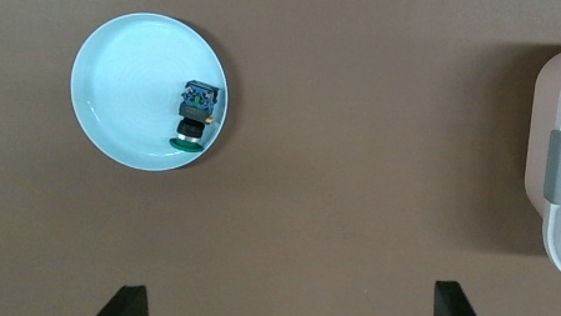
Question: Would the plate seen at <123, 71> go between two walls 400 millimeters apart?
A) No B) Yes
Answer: B

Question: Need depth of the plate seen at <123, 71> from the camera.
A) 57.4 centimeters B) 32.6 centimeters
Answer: A

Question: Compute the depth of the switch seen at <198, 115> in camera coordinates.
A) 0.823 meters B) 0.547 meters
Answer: B

